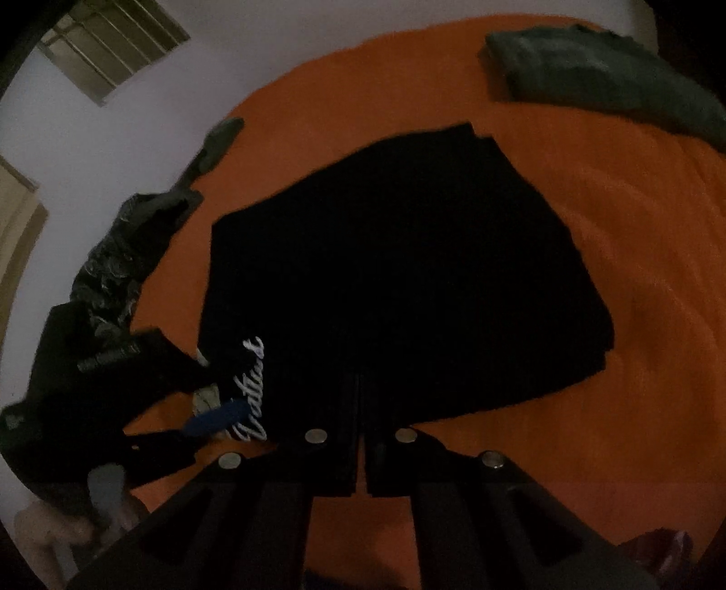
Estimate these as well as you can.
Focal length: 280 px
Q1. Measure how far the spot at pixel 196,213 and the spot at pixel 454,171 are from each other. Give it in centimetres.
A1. approx. 50.4 centimetres

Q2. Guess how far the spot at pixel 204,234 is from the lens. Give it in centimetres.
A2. approx. 42.3 centimetres

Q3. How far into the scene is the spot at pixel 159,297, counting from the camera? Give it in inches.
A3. approx. 16.7 inches

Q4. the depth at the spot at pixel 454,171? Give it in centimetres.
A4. approx. 24.6 centimetres

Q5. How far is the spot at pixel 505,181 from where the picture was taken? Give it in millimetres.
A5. approx. 223 millimetres

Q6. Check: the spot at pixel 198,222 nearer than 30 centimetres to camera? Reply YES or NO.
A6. NO

